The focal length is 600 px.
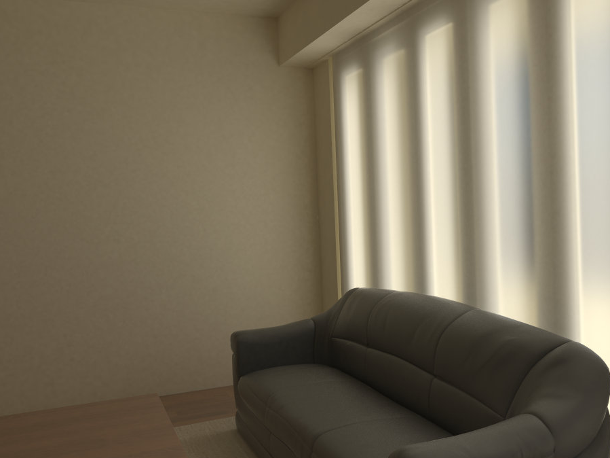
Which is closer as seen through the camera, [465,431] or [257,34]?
[465,431]

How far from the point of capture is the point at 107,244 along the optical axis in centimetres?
456

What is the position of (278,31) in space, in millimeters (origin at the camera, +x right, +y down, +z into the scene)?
(-219, -1635, 4980)

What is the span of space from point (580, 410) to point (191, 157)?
3.50 m

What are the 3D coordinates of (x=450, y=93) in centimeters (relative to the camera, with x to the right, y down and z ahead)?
(79, -74, 325)

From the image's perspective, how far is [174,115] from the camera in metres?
4.72

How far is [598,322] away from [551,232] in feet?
1.40

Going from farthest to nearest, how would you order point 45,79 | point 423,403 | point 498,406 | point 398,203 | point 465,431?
1. point 45,79
2. point 398,203
3. point 423,403
4. point 465,431
5. point 498,406

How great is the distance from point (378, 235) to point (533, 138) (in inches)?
63.0

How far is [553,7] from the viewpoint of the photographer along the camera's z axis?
99.3 inches

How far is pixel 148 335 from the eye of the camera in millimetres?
4685

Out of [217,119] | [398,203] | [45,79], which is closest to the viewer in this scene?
[398,203]

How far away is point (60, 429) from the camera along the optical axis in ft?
8.89

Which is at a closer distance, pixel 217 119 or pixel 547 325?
pixel 547 325

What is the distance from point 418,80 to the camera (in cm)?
353

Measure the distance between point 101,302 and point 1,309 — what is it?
67 centimetres

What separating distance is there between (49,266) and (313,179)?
2182 mm

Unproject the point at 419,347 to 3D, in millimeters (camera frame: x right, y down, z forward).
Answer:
(549, 567, 2876)

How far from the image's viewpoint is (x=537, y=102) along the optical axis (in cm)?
264

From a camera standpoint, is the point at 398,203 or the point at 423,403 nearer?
the point at 423,403

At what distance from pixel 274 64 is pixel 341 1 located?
1285mm

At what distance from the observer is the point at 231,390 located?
4787 millimetres

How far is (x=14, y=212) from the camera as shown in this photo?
434 centimetres
